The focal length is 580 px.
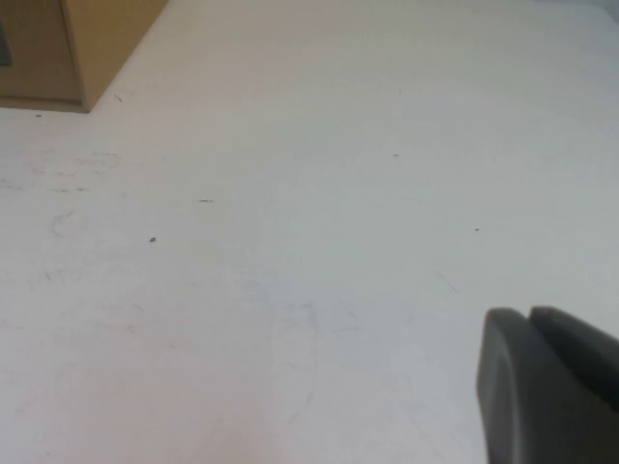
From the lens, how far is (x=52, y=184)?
1.232 ft

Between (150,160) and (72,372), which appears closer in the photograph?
(72,372)

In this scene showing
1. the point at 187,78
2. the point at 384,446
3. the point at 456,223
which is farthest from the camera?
the point at 187,78

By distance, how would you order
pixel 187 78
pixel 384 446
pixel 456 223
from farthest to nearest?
pixel 187 78
pixel 456 223
pixel 384 446

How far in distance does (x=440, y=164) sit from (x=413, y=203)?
52 millimetres

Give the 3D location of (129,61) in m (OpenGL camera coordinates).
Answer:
(-0.152, 0.156, -0.518)

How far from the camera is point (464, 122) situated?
0.452 meters

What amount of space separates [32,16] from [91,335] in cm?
23.4

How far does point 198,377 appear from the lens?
265 mm

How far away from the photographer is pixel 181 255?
327 mm

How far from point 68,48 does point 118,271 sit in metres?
0.181

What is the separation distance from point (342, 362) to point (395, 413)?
0.034 m

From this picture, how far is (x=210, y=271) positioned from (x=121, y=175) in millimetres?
113

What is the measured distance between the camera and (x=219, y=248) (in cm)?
33.2

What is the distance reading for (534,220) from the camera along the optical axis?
360mm

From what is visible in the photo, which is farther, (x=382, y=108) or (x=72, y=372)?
(x=382, y=108)

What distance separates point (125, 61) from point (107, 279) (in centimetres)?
26.3

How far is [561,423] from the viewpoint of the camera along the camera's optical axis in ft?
0.240

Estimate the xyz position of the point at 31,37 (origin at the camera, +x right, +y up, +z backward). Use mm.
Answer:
(-183, 136, -398)

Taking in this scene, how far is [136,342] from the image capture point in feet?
0.916

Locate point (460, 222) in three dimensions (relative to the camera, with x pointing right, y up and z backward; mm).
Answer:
(97, 10, -357)

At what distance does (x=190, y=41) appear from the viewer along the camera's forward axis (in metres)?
0.557
